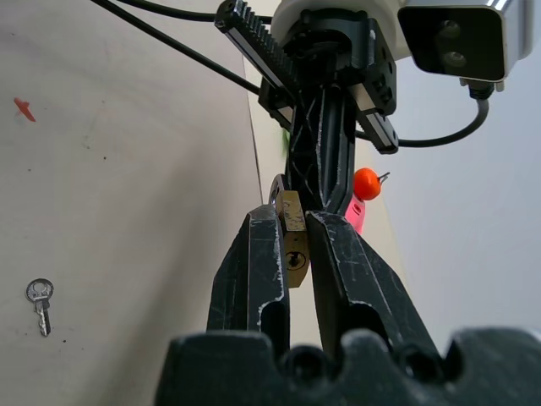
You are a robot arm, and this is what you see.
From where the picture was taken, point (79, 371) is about 16.9 cm away.
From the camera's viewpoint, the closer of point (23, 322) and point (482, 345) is point (482, 345).
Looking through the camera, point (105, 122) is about 23.5 cm away.
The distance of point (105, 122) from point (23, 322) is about 13.7 cm.
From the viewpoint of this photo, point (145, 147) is 25.5 cm away.
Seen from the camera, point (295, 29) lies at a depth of 14.8 cm.
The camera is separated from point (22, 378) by 15.2 cm.
